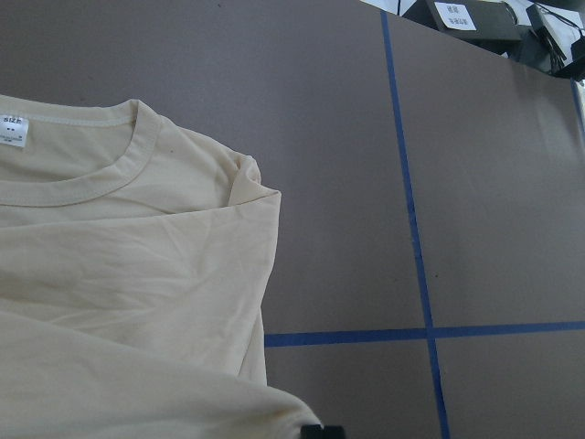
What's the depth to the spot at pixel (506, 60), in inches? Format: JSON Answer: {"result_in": 25.6}
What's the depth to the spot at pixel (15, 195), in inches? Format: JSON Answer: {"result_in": 11.3}
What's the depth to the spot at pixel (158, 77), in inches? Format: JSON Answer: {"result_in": 14.3}
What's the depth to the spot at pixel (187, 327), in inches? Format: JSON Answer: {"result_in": 12.0}
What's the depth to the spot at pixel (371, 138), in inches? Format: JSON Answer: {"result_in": 18.2}
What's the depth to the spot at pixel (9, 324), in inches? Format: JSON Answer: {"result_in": 10.0}
